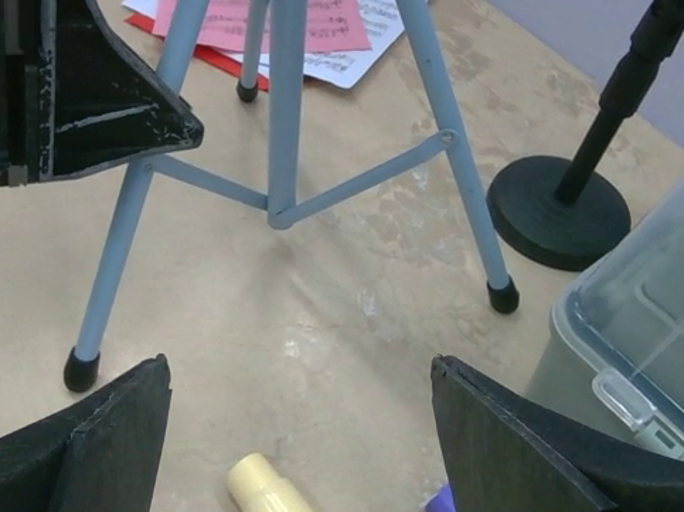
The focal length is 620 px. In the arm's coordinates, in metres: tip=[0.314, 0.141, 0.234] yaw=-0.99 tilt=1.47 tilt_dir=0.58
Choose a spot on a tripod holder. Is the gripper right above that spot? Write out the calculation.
Tripod holder: pixel (560, 210)
Going straight down, the gripper lands: below the image
Offset right in the image ≈ 0.207 m
Offset up in the image ≈ 0.244 m
Image right, in the arm's axes = (cos(yaw), sin(yaw)) = (cos(-0.99), sin(-0.99)) = (0.549, -0.836)
Image up, in the arm's axes = (-sin(yaw), cos(yaw)) = (0.836, 0.549)
Move = offset right * image right + offset up * image up = 0.207 * (0.549, -0.836) + 0.244 * (0.836, 0.549) = (0.318, -0.039) m
Target = tip + move = (0.314, 0.141) + (0.318, -0.039) = (0.632, 0.102) m
Length of the move = sqrt(0.318^2 + (-0.039)^2) = 0.320 m
Lined up (within 0.02 m)? 0.320 >= 0.02, so no
